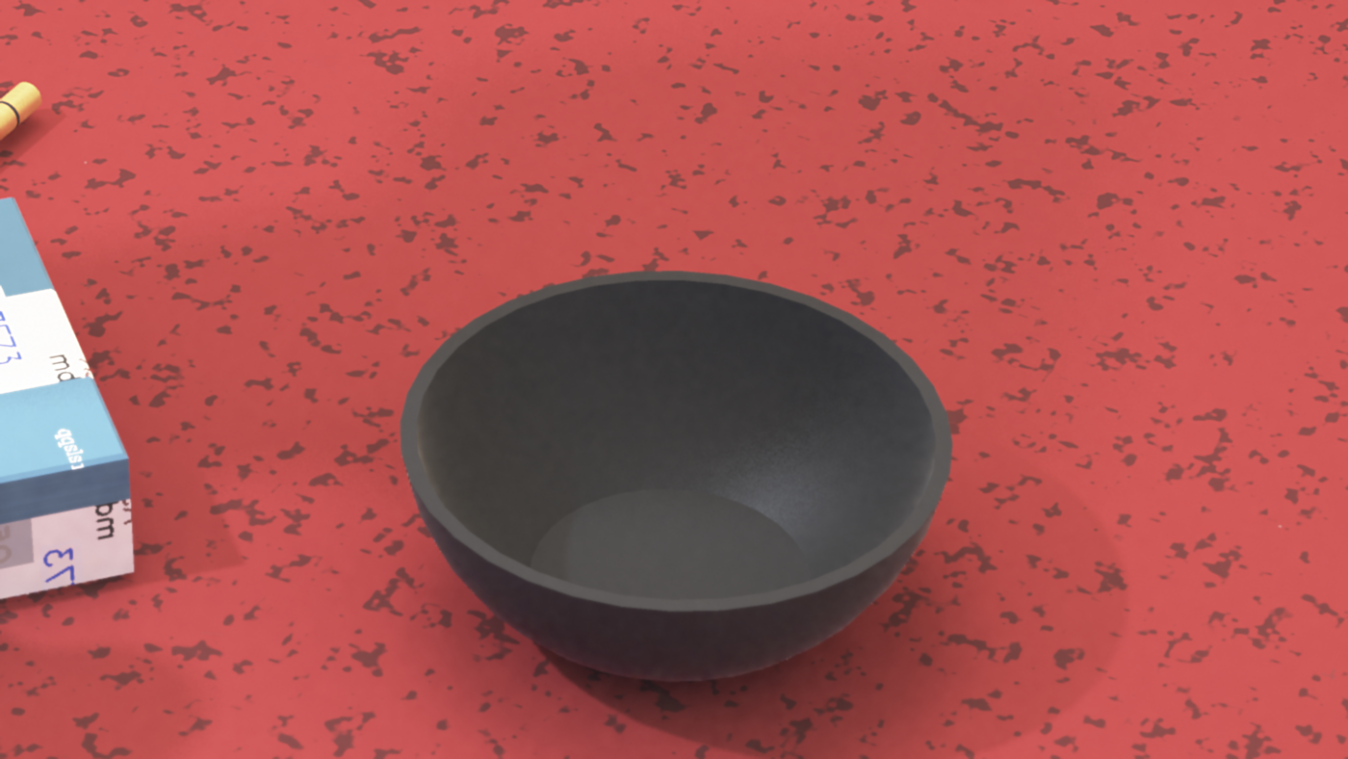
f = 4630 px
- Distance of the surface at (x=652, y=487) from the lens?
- Roughly 0.867 metres.
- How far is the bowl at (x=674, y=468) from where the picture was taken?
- It's 0.868 metres away.
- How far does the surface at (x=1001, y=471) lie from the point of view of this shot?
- I'd say 0.881 metres.
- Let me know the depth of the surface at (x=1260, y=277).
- Somewhere near 0.935 metres.
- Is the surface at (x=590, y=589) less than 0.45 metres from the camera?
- nope
